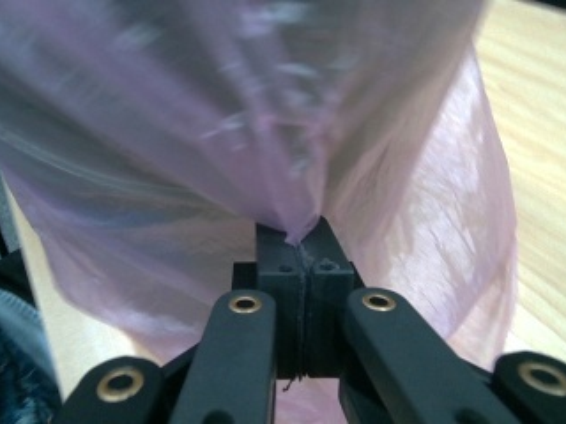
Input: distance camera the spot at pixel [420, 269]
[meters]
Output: 0.229 m
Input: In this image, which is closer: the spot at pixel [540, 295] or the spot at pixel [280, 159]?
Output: the spot at pixel [280, 159]
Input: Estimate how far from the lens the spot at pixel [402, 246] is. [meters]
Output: 0.235 m
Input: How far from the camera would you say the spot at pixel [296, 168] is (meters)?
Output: 0.109 m
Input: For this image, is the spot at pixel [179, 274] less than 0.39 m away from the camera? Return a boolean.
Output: true
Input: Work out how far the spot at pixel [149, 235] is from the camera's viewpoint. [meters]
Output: 0.141 m
